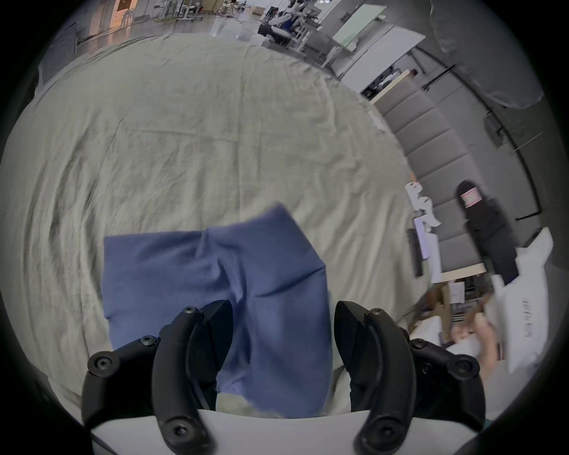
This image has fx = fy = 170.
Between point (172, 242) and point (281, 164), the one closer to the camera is point (172, 242).
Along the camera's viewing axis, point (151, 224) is 6.0 inches out.
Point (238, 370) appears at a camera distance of 5.8 inches.
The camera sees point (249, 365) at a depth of 5.9 inches.
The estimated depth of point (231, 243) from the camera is 7.6 inches.
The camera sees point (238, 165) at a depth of 9.1 inches.
